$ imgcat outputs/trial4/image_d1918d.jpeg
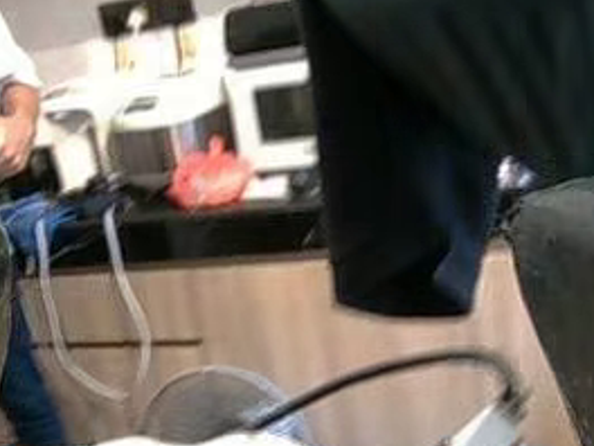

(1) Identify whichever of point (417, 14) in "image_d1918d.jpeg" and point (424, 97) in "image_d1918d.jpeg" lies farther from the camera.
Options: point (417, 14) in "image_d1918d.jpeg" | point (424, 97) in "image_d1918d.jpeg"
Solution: point (424, 97) in "image_d1918d.jpeg"
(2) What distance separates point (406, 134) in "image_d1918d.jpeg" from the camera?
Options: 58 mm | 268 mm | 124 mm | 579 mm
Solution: 579 mm
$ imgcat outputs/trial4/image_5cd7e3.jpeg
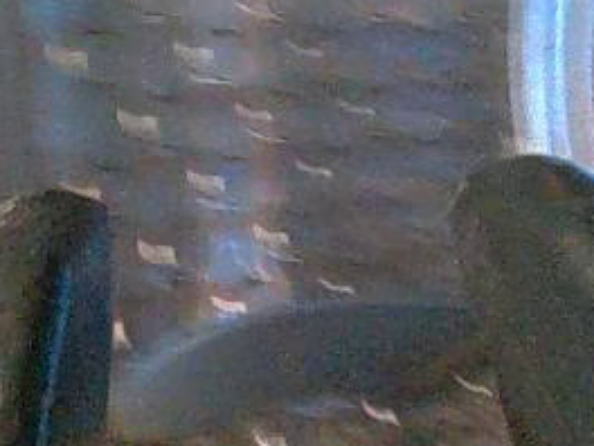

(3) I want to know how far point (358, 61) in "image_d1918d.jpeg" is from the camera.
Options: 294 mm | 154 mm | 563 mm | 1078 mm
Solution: 563 mm
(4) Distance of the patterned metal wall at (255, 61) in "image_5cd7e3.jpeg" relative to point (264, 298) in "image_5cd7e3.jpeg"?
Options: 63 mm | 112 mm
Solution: 112 mm
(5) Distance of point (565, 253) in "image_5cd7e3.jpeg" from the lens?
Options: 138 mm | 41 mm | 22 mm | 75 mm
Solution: 75 mm
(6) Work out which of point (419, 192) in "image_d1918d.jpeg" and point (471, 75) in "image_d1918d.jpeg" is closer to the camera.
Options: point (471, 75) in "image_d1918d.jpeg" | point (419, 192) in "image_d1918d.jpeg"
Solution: point (471, 75) in "image_d1918d.jpeg"
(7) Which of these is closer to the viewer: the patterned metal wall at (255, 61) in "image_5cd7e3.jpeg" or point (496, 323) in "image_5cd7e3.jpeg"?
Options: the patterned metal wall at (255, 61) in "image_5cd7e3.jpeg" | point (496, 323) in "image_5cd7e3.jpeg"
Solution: point (496, 323) in "image_5cd7e3.jpeg"
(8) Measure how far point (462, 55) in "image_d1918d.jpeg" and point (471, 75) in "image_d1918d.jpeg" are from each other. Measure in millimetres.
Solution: 13 mm
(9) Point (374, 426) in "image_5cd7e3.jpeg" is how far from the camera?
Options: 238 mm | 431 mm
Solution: 431 mm
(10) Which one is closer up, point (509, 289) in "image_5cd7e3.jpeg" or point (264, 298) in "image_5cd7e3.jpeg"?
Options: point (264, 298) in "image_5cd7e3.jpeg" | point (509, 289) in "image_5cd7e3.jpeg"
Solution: point (509, 289) in "image_5cd7e3.jpeg"
